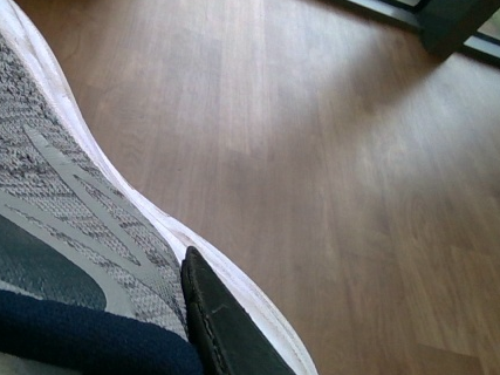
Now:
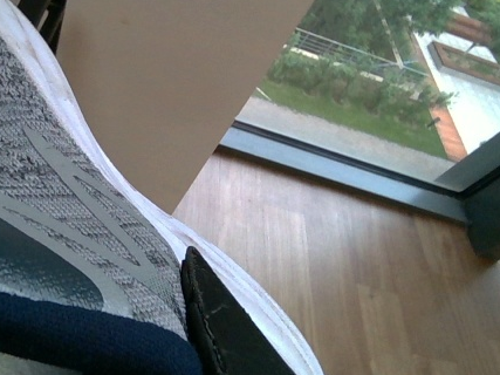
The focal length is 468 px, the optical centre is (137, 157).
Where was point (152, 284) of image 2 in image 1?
moved
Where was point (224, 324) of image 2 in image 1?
on the gripper
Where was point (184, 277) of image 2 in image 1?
on the gripper
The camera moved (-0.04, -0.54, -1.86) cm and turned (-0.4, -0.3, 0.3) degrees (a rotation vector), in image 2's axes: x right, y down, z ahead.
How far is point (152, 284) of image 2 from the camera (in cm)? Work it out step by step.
Match in image 1: it moved, so can't triangulate
Depth ≈ 8.0 cm
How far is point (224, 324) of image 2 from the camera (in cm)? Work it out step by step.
Match in image 1: it moves with the camera, so can't triangulate
Depth ≈ 7.3 cm
